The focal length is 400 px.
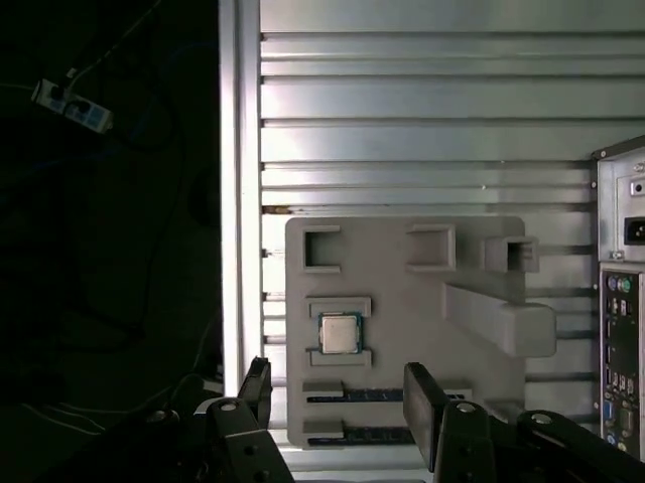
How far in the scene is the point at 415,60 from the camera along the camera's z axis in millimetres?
365

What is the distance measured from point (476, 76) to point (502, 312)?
9.46 inches

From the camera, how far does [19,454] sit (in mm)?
1235

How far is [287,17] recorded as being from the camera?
0.37 meters

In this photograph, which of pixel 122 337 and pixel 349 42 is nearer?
pixel 349 42

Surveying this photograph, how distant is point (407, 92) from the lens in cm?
36.6

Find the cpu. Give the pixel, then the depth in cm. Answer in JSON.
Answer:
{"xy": [340, 333], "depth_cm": 34.9}

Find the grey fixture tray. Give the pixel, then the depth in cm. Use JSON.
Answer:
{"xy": [403, 292], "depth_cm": 36.2}

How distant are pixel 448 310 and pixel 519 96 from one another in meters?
0.21

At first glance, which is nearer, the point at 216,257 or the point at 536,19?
the point at 536,19

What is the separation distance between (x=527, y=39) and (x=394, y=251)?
232 mm

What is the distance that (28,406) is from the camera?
1.23 m

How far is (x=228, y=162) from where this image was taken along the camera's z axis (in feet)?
1.20

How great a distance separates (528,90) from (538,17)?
67 mm

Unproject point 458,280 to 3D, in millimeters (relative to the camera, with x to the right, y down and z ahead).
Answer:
(125, 28, 363)

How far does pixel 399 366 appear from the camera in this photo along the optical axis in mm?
363

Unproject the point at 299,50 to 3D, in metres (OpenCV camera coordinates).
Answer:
(-0.019, -0.183, 0.366)

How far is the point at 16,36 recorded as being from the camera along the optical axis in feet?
3.94

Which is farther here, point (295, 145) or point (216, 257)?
point (216, 257)
